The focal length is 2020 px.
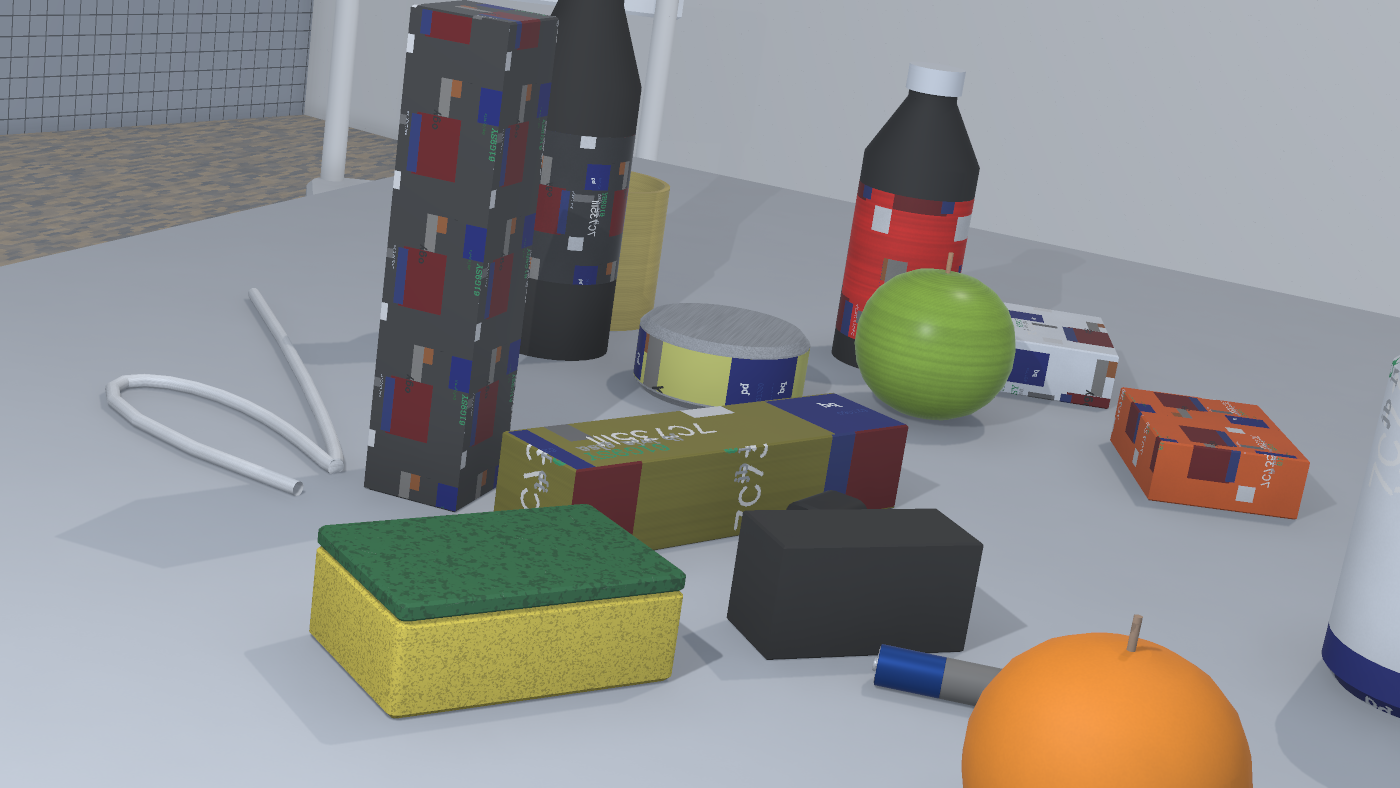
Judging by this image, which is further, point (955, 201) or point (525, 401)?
point (955, 201)

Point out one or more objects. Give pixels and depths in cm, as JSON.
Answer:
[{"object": "sponge", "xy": [493, 607], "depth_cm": 62.3}, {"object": "can", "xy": [718, 356], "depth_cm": 96.0}]

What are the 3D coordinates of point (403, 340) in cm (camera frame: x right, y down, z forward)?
(-11.5, -2.1, 78.6)

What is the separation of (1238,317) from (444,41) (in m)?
0.758

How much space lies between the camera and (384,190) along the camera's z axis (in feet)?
4.461

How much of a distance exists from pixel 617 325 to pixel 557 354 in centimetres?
7.8

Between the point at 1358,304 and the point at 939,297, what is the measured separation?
3216mm

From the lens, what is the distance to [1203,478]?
0.933m

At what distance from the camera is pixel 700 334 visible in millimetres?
973

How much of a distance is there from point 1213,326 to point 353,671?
82.0cm

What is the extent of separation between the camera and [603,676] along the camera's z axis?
65.5 cm

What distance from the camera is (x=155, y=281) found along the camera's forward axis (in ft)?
3.478

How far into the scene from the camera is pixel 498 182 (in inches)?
30.03

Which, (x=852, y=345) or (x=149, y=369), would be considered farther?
(x=852, y=345)

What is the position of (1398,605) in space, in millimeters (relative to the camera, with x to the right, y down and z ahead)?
(248, 75, 719)

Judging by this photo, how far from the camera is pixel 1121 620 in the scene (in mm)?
785

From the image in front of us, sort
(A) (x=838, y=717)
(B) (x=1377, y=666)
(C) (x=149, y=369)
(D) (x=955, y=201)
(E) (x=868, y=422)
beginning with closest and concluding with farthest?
(A) (x=838, y=717)
(B) (x=1377, y=666)
(E) (x=868, y=422)
(C) (x=149, y=369)
(D) (x=955, y=201)

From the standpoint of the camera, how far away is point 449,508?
0.795 metres
